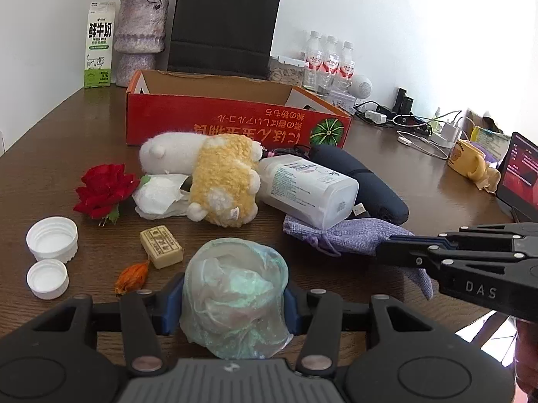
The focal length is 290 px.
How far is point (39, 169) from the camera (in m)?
0.29
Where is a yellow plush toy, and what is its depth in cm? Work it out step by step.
Pixel: (225, 183)
Edge pixels: (193, 174), (260, 185)
Apparent span = sqrt((260 - 193)^2 + (185 - 174)^2) = 68 px
Actual span ≈ 5.7 cm
Distance = focal length * actual span / apparent span = 290 * 5.7 / 68 = 24.3 cm
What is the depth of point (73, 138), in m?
0.37
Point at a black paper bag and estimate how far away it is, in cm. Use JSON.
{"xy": [225, 17], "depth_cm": 61.8}
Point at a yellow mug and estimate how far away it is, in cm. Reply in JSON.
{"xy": [466, 159], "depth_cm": 55.7}
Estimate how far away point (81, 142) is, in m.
0.36
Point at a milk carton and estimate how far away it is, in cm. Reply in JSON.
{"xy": [100, 28], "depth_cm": 57.6}
